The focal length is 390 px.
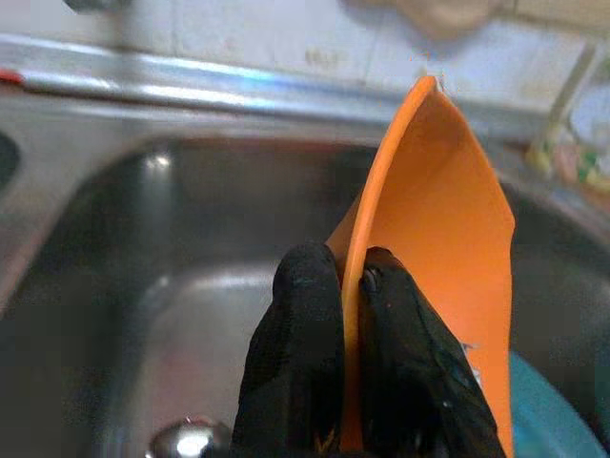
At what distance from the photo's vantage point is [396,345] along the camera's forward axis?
0.062 meters

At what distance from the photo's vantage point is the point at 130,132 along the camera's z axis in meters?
0.281

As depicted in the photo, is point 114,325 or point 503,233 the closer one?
point 503,233

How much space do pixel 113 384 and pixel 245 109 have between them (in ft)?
0.779

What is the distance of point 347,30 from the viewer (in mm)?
363

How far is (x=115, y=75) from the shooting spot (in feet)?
1.049

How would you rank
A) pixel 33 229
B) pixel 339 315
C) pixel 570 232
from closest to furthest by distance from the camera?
1. pixel 339 315
2. pixel 33 229
3. pixel 570 232

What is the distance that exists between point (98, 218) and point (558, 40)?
47.9 centimetres

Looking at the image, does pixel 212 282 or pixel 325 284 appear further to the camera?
pixel 212 282

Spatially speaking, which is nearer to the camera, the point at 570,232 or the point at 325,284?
the point at 325,284

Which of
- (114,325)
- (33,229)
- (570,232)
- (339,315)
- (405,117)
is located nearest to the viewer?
(339,315)

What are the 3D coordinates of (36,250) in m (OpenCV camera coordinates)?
(-0.125, 0.010, 0.176)

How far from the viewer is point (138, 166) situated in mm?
264

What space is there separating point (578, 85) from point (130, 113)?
381mm

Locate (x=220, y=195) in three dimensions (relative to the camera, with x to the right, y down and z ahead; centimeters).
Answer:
(-7.2, -2.8, 31.9)

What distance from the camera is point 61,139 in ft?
0.847

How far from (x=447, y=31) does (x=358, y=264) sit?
37.0 cm

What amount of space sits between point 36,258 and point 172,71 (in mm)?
224

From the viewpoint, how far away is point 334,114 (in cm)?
36.1

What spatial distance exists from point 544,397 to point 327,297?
0.938 feet

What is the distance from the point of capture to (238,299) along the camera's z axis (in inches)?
13.33

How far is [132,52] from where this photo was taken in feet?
1.105

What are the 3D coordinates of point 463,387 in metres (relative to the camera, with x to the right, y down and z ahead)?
(0.024, 0.025, 0.059)
